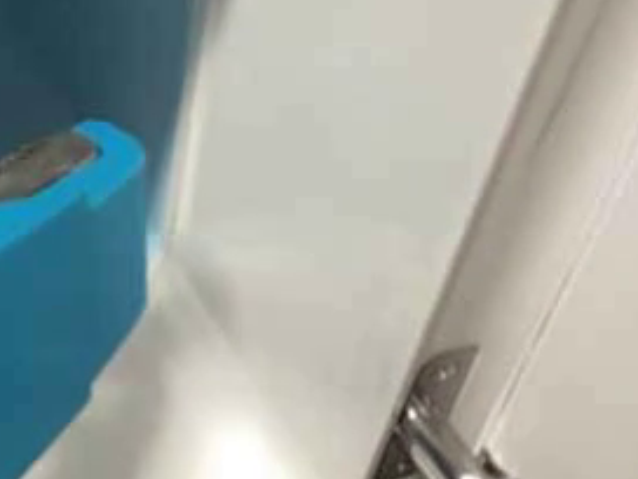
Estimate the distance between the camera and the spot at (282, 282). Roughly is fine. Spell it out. Nineteen centimetres
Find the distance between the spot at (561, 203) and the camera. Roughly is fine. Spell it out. Fifteen centimetres
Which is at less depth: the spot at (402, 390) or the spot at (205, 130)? The spot at (402, 390)
